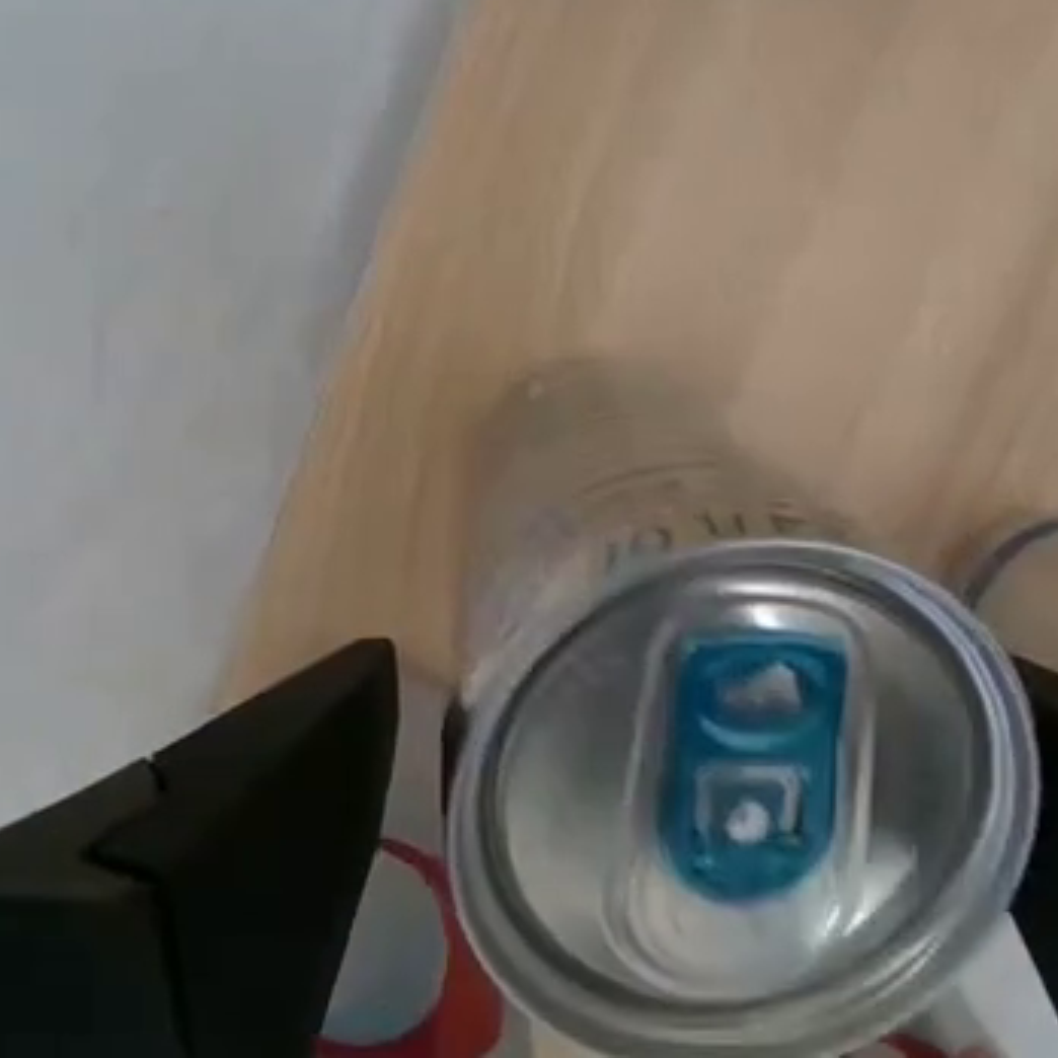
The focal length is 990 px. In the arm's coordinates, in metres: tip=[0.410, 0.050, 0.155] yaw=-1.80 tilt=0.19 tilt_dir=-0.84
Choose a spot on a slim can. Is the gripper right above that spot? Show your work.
Slim can: pixel (731, 761)
Spot straight below the gripper: (668, 686)
Offset right in the picture ≈ 0.001 m
Offset up in the picture ≈ 0.002 m
Picture right, in the arm's axes = (cos(yaw), sin(yaw)) = (cos(-1.80), sin(-1.80)) = (-0.227, -0.974)
Picture up, in the arm's axes = (-sin(yaw), cos(yaw)) = (0.974, -0.227)
Move = offset right × picture right + offset up × picture up = 0.001 × (-0.227, -0.974) + 0.002 × (0.974, -0.227) = (0.002, -0.001) m
New position = tip + move = (0.410, 0.050) + (0.002, -0.001) = (0.412, 0.049) m
Length of the move = √(0.002² + (-0.001)²) = 0.002 m
Lined up (within 0.02 m)? 0.002 < 0.02, so yes
